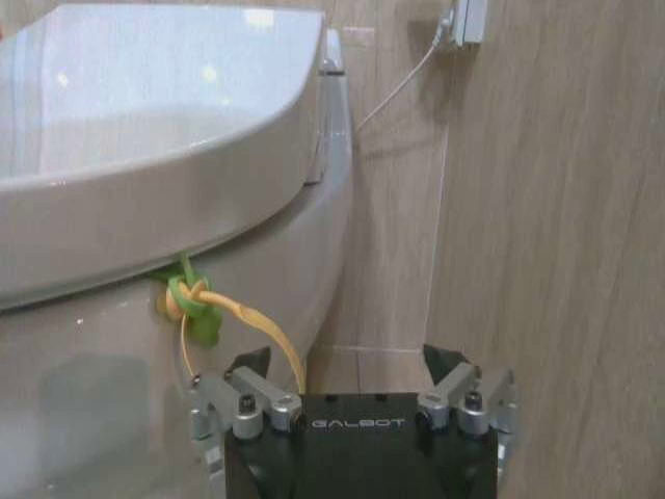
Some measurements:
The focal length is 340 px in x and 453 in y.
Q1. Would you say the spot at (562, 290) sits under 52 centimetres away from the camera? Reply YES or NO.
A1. YES

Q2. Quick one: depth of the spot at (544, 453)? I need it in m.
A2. 0.354 metres

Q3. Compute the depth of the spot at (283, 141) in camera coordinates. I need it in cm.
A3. 26.6 centimetres

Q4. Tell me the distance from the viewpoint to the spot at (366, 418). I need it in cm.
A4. 12.5 centimetres

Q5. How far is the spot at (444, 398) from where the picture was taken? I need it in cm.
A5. 12.7 centimetres

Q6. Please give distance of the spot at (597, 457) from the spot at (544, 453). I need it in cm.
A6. 7.4 centimetres

